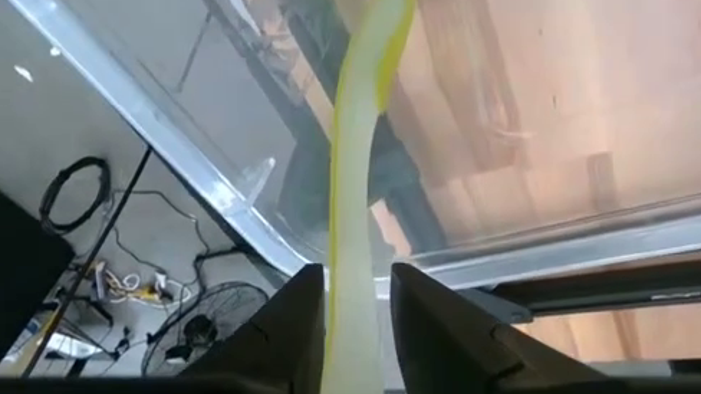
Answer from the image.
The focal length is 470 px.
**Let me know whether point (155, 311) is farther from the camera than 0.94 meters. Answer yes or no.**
yes

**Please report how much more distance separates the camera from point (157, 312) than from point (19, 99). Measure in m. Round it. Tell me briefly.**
The distance from the camera to point (157, 312) exceeds that to point (19, 99) by 0.8 meters.

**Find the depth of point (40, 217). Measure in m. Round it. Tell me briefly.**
From the lens, point (40, 217) is about 1.7 meters away.

